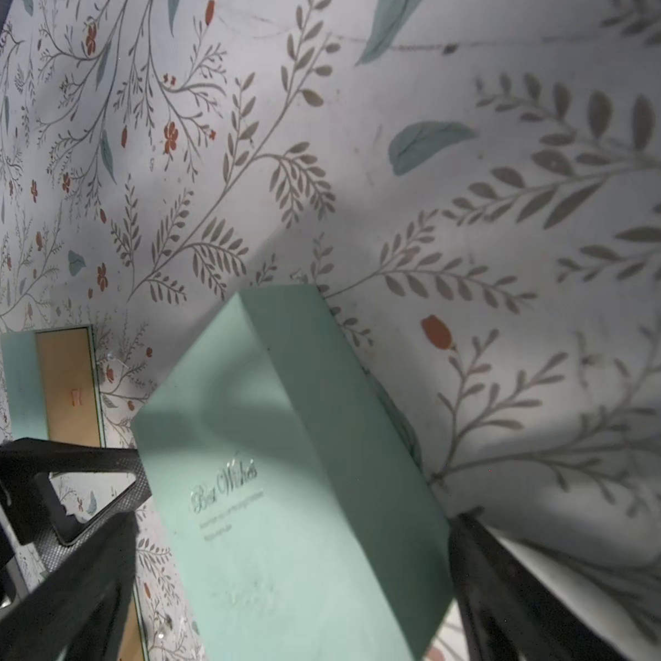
In this image, the tan insert at (65,389) sits on the gripper's left.
The tan insert at (65,389) lies at roughly 9.8in from the camera.
